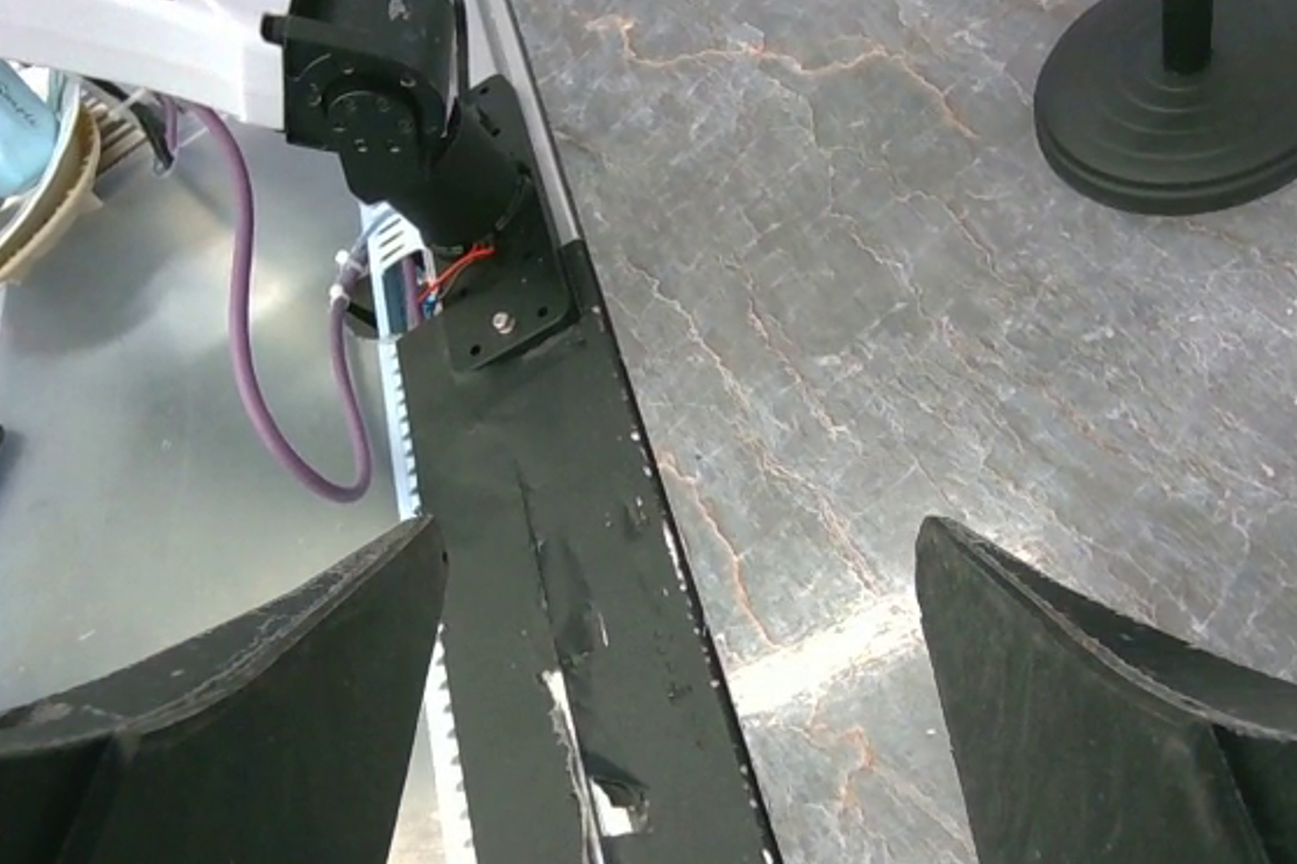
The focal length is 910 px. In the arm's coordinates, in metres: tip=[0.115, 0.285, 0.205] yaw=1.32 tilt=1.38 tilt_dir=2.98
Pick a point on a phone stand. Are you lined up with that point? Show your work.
Phone stand: pixel (1200, 87)
Spot straight below the gripper: (919, 727)
Gap right in the picture ≈ 0.138 m
Gap up in the picture ≈ 0.215 m
Picture right, in the arm's axes = (cos(yaw), sin(yaw)) = (cos(1.32), sin(1.32)) = (0.248, 0.969)
Picture up, in the arm's axes = (-sin(yaw), cos(yaw)) = (-0.969, 0.248)
Move = gap right × picture right + gap up × picture up = 0.138 × (0.248, 0.969) + 0.215 × (-0.969, 0.248) = (-0.174, 0.187) m
New position = tip + move = (0.115, 0.285) + (-0.174, 0.187) = (-0.059, 0.472) m
Distance to move = √((-0.174)² + 0.187²) = 0.255 m
Lined up (within 0.02 m)? 0.255 ≥ 0.02, so no
